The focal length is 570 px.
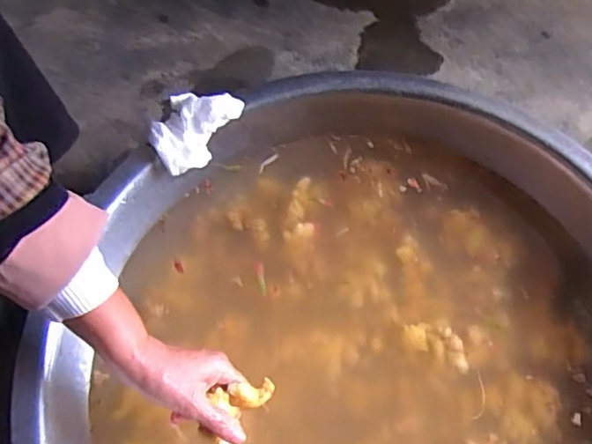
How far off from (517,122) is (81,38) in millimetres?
710

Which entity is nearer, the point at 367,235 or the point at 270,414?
the point at 270,414

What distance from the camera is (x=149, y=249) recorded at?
689 millimetres

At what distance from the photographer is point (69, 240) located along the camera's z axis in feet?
1.462

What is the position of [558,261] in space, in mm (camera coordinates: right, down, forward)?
(305, 46, 669)

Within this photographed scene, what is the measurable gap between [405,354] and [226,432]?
23.0 centimetres

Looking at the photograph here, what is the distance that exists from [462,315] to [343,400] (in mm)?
164

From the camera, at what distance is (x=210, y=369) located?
0.514 metres

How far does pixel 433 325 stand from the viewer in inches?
25.19

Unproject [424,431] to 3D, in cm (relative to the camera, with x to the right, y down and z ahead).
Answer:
(13.6, 22.1, 60.7)

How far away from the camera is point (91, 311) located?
464 millimetres

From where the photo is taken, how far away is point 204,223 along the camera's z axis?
71.3cm

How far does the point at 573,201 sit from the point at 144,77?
0.654m

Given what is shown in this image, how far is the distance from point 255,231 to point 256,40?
0.393m

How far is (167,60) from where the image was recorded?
0.936m

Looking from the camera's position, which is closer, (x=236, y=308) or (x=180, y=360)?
(x=180, y=360)

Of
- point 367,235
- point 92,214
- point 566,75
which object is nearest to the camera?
point 92,214

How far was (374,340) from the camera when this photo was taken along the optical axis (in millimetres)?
646

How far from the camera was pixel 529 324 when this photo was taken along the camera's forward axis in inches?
25.42

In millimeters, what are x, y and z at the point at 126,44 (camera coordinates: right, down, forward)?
(-279, -292, 945)

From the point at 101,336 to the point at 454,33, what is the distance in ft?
2.438

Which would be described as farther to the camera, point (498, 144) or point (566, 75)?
point (566, 75)

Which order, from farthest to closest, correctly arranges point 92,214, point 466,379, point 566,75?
point 566,75 → point 466,379 → point 92,214
